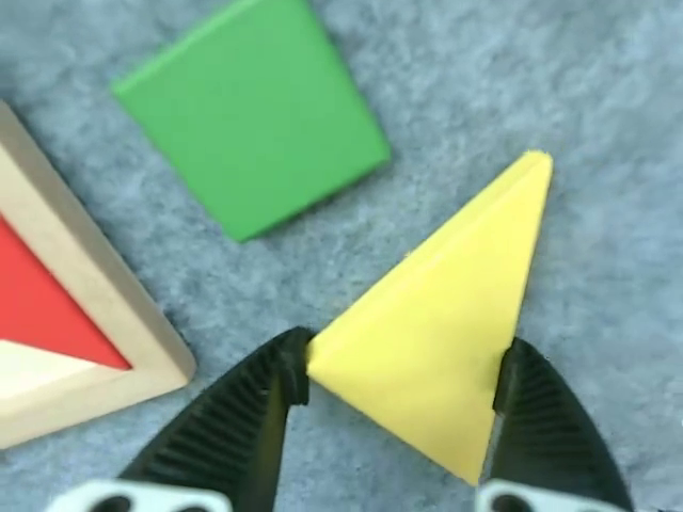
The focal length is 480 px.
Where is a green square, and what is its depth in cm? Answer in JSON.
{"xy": [251, 113], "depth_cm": 8.2}
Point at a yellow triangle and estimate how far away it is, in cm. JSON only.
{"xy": [438, 342], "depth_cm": 10.7}
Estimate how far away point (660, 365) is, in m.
0.13
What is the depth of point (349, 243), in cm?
10.7
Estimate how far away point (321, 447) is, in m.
0.14
